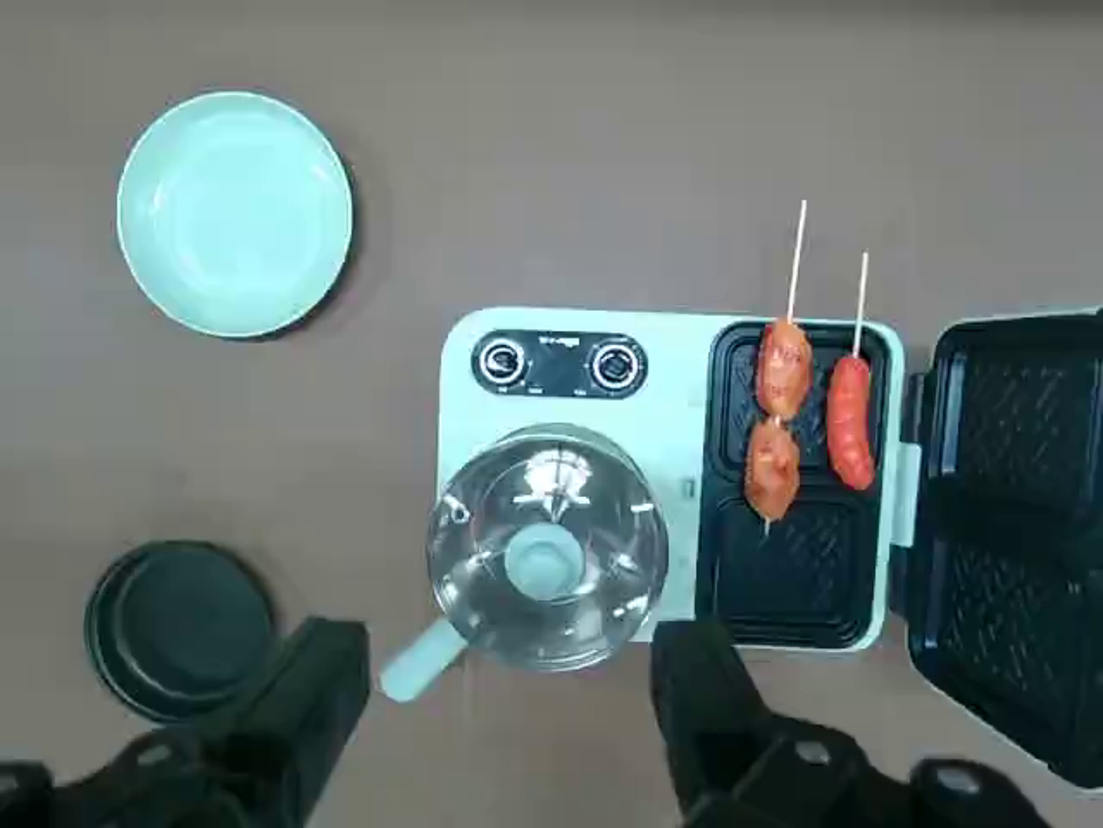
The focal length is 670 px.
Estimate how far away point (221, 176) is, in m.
0.556
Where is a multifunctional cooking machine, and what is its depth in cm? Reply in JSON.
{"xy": [569, 370], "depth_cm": 50.9}
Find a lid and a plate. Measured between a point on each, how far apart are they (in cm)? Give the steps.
Lid: at (1017, 518), depth ≈ 40.4 cm
Plate: at (236, 211), depth ≈ 55.8 cm
Offset across the image ≈ 59.9 cm
Depth offset = 55.8 - 40.4 = 15.4 cm
Total distance = sqrt(offset across the image^2 + depth offset^2) = sqrt(59.9^2 + 15.4^2) = 61.8 cm
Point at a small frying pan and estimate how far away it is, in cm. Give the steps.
Location: (178, 627)
Edges: (96, 669), (264, 584)
Size in the image = sqrt((264 - 96)^2 + (669 - 584)^2) = 188 px
Real size ≈ 16.2 cm
Distance = focal length * real size / size in the image = 670 * 16.2 / 188 = 57.7 cm
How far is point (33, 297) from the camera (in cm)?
57.5
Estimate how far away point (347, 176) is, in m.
0.552
